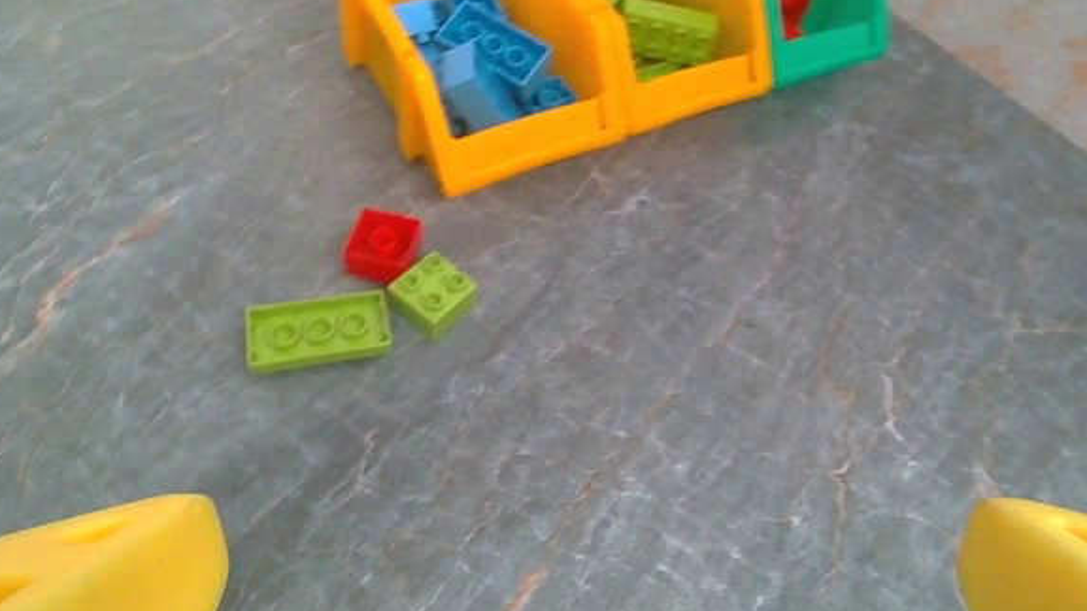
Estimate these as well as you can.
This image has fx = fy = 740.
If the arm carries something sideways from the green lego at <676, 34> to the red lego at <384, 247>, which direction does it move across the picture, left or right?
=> Left.
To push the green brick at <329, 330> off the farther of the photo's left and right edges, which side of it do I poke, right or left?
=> Left.
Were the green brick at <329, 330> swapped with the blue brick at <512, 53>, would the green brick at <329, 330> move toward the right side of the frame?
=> Yes.
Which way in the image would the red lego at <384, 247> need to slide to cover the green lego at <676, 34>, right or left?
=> Right.
